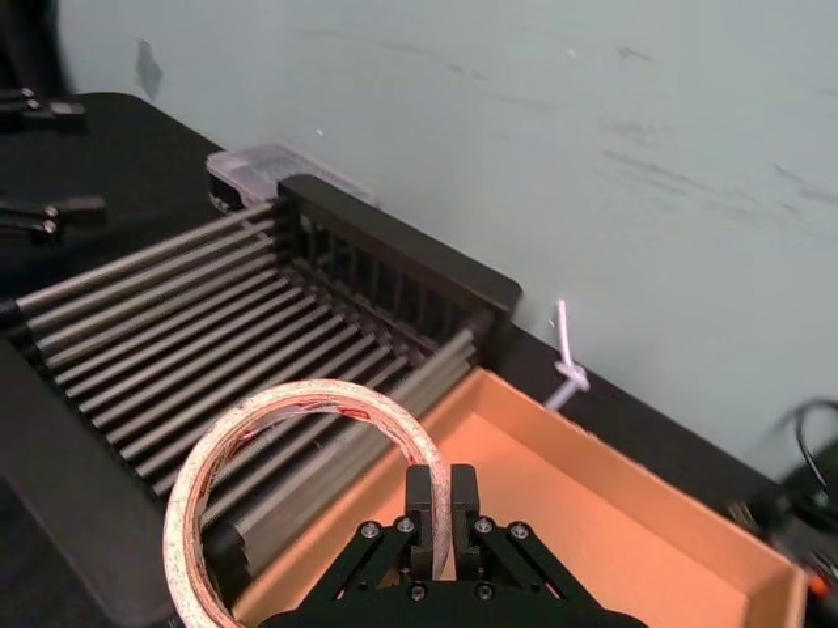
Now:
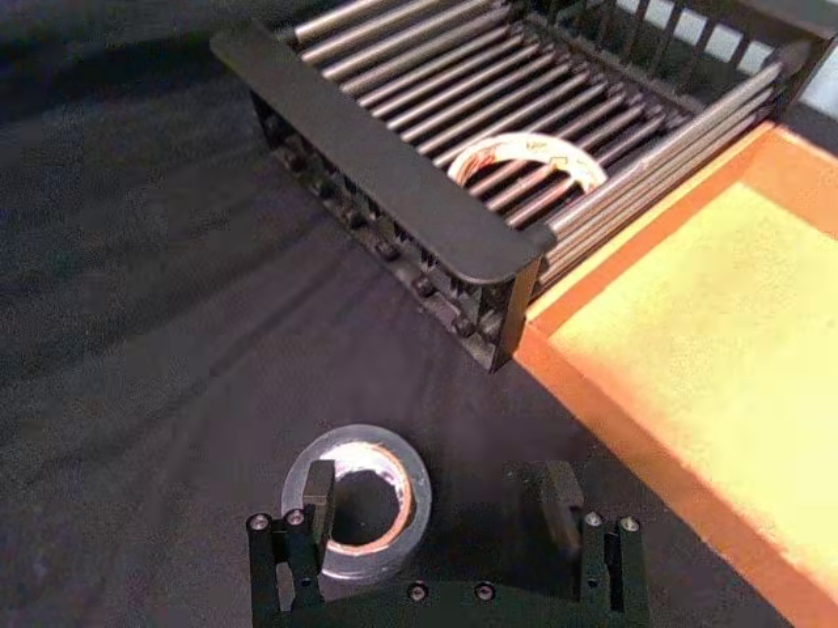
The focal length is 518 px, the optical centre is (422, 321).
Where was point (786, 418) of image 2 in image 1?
out of view
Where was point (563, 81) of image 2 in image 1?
[325, 321]
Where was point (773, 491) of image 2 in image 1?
out of view
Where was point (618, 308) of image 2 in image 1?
hidden
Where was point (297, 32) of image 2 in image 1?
[21, 303]
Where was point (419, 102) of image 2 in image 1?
[181, 346]
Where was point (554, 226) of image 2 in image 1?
[242, 527]
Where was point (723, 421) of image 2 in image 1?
out of view
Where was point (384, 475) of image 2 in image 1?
out of view
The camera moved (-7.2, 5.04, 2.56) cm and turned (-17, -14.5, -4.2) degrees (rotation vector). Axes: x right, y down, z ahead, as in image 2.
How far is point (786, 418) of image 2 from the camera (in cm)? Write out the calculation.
In image 1: out of view, so can't triangulate
Estimated depth ≈ 23.9 cm
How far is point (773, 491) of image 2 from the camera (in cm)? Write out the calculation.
In image 1: out of view, so can't triangulate
Estimated depth ≈ 22.2 cm
